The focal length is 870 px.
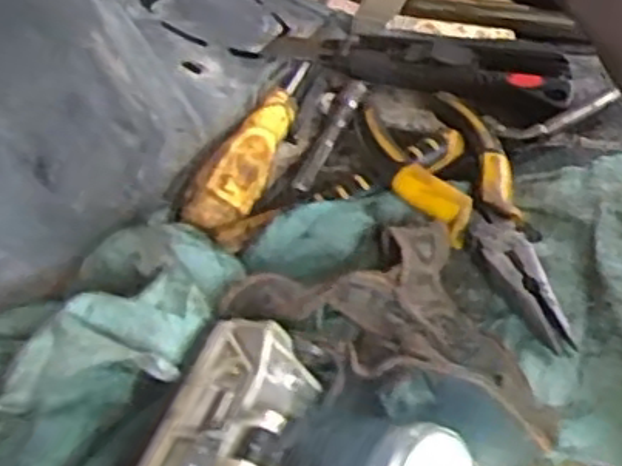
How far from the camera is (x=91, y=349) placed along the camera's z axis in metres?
0.275

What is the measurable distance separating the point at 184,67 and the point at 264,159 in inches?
4.08

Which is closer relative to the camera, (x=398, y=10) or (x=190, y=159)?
(x=190, y=159)

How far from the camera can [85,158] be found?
418 mm

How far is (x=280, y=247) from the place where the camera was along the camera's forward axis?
362 millimetres

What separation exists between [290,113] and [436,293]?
0.158 m

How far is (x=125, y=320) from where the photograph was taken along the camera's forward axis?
0.286m

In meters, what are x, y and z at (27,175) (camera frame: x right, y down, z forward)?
(-0.111, -0.025, 0.401)

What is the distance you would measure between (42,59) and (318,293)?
0.184 m

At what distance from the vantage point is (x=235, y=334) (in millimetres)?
279

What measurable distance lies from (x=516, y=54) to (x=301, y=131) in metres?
0.116

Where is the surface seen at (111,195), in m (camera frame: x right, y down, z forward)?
(-0.084, -0.018, 0.427)

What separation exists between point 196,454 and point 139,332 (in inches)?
1.99

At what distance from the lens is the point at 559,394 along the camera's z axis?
284 mm

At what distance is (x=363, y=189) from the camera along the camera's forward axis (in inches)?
15.02

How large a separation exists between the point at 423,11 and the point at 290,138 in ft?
0.412

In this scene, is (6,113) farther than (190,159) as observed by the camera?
No

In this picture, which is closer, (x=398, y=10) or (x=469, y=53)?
(x=469, y=53)

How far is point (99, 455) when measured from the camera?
0.319 metres

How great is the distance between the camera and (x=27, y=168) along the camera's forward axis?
40.1 cm

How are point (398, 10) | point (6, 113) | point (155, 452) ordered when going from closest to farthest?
point (155, 452) → point (6, 113) → point (398, 10)

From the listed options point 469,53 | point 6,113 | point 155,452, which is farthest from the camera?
point 469,53

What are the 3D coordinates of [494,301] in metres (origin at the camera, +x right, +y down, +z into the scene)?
(0.070, 0.026, 0.325)
